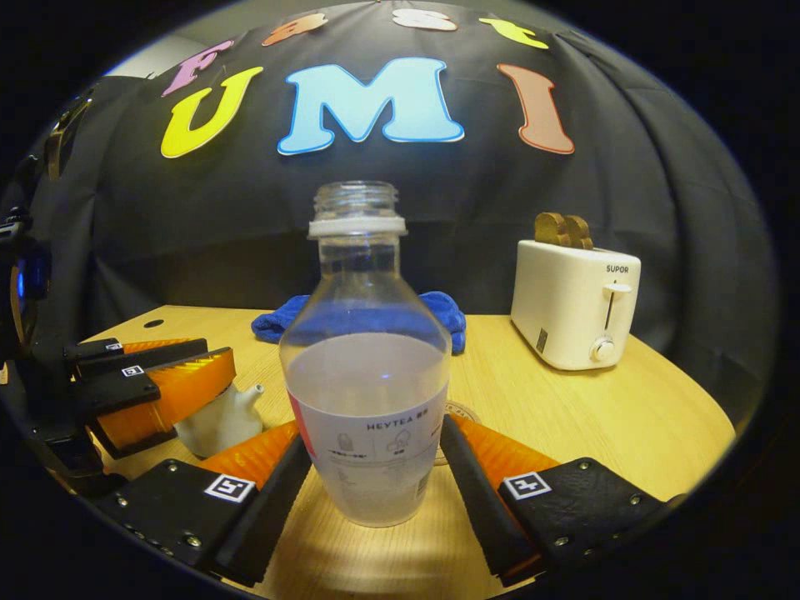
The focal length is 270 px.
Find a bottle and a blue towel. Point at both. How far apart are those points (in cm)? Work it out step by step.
Bottle: at (365, 344), depth: about 7.9 cm
Blue towel: at (343, 319), depth: about 8.3 cm
Offset in the image plane: about 1.1 cm
Depth offset = 8.3 - 7.9 = 0.4 cm
Straight-line distance = sqrt(offset in the image plane^2 + depth offset^2) = sqrt(1.1^2 + 0.4^2) = 1.2 cm
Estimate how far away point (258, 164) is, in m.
0.461
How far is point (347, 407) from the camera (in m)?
0.078
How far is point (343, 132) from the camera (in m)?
0.419
